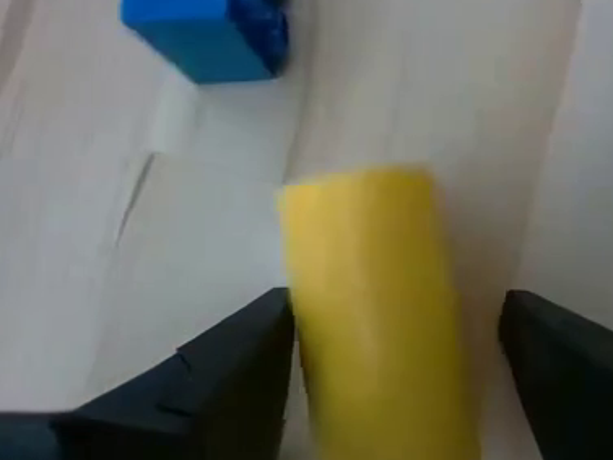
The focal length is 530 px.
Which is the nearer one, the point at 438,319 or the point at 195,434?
the point at 195,434

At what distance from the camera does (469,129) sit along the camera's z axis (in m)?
0.110

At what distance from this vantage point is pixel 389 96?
0.114m

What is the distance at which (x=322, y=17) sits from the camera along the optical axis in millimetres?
118

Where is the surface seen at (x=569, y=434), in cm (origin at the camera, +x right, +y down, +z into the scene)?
(4.0, 3.2, 7.7)

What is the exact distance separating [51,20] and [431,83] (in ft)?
0.304

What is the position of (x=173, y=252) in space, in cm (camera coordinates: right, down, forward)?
(-3.0, 0.5, 12.2)

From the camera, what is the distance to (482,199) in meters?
0.109

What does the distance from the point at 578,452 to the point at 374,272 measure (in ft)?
0.135

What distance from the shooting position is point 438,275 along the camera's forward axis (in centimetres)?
9.1

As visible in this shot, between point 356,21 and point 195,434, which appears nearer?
point 195,434

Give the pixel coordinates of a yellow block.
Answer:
(368, 251)

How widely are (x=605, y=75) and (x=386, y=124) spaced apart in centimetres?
4.8

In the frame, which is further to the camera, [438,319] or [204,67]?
[204,67]

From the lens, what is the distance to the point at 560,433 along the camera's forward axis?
0.263ft

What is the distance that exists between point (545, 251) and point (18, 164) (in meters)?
0.122

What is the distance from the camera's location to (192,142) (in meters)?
0.123

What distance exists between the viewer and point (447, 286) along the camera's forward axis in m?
0.093
